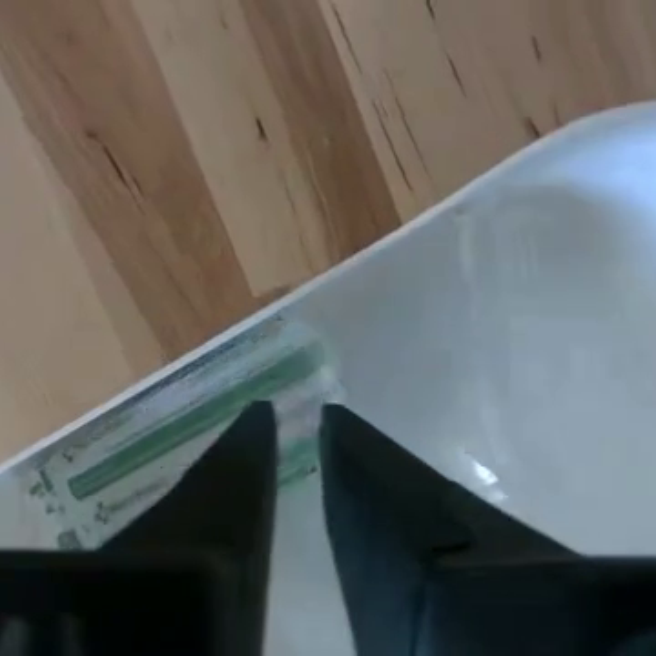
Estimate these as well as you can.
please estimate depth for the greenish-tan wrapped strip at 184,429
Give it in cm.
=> 17.6cm
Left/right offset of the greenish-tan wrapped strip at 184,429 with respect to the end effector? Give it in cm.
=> 3.0cm left
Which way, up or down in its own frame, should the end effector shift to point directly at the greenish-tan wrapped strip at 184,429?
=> down
